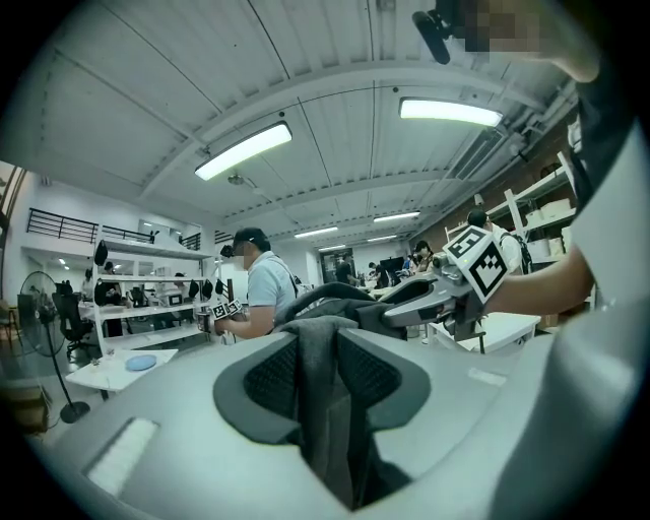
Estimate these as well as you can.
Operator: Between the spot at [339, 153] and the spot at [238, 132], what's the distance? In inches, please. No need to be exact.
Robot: 53
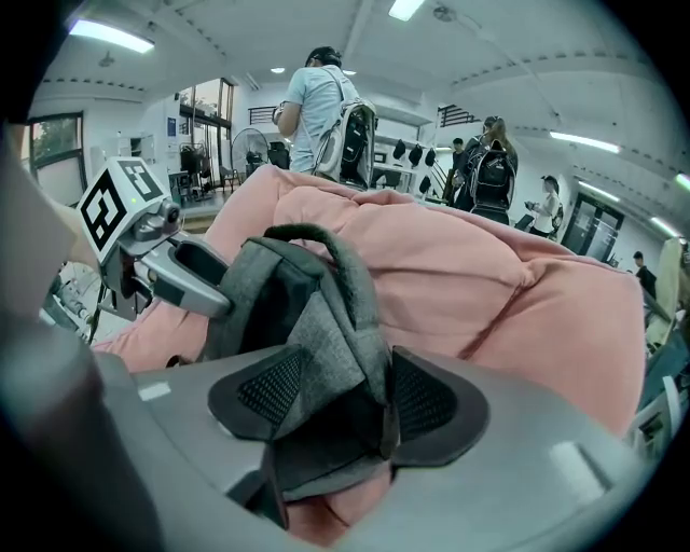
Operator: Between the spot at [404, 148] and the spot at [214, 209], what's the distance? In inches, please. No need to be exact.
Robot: 132
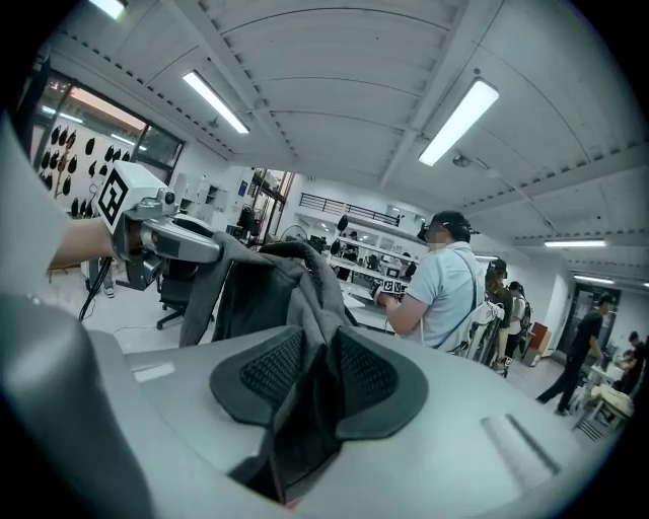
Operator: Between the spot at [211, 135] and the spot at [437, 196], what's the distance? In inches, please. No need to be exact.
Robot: 200
